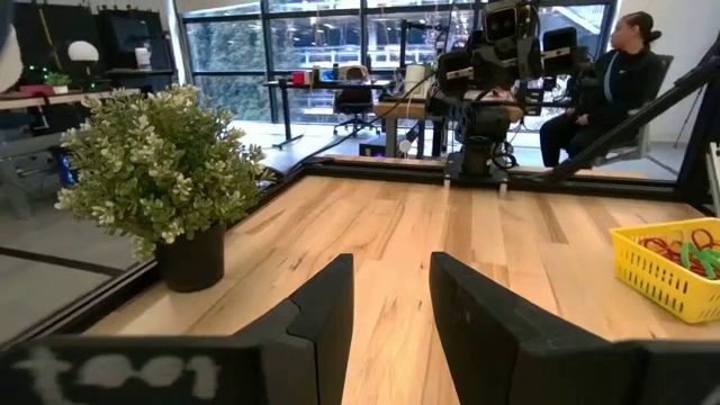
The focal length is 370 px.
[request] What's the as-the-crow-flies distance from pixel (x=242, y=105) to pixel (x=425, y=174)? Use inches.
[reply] 158.1
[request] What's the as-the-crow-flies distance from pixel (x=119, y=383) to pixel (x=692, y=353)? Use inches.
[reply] 2.2
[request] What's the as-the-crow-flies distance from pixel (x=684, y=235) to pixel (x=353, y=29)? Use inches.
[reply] 148.0
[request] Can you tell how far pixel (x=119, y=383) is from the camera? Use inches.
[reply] 1.4
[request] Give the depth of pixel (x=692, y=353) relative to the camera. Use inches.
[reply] 1.4
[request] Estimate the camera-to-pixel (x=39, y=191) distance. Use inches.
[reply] 115.8
